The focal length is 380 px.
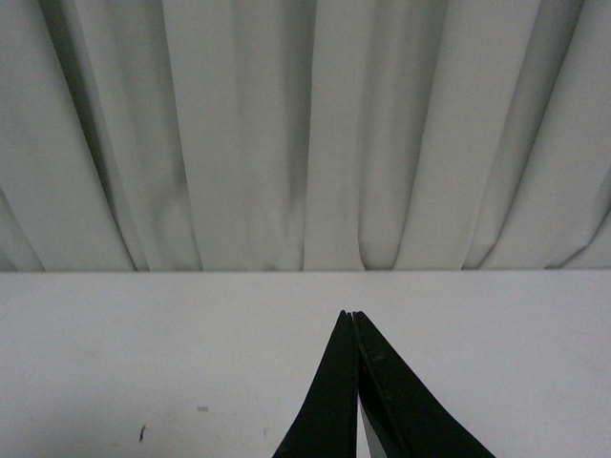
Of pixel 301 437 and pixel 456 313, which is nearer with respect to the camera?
pixel 301 437

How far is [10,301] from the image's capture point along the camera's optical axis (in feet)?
1.716

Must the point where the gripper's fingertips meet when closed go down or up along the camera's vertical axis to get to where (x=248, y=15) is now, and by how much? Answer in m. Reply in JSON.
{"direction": "up", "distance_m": 0.234}

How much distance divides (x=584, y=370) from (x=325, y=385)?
1.576ft

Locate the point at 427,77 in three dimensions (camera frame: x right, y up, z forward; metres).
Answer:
(0.132, 0.169, 0.411)

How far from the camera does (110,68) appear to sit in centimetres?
39.0

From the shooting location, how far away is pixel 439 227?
494 mm

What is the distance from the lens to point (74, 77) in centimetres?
42.3

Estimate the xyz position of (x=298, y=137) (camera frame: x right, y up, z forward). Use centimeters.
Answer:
(-0.9, 11.2, 44.6)

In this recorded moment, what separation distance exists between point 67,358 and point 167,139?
283 millimetres

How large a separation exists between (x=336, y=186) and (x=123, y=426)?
33.8cm

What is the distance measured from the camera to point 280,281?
22.15 inches

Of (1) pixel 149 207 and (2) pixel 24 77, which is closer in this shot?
(2) pixel 24 77

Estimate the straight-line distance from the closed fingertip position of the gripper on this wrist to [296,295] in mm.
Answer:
439

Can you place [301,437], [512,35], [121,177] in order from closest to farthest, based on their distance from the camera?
[301,437] < [512,35] < [121,177]

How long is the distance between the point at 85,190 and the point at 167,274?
0.167 m

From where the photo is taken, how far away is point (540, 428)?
36.1cm

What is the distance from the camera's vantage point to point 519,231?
0.504m

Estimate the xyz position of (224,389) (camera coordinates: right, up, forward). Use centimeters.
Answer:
(-8.6, -16.6, 40.2)

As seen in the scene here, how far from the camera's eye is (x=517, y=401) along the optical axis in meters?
0.388

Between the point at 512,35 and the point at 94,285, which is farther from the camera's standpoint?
the point at 94,285

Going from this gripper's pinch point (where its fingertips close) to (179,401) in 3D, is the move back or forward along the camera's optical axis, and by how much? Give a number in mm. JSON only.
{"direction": "forward", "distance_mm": 290}

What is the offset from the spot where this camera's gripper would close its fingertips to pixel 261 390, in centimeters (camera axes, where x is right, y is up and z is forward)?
(-5.5, -14.4, 30.0)

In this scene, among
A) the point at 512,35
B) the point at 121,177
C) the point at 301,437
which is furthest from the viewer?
the point at 121,177

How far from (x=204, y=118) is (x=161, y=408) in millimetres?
307

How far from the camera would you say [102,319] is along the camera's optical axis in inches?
19.38

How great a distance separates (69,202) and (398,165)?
423 mm
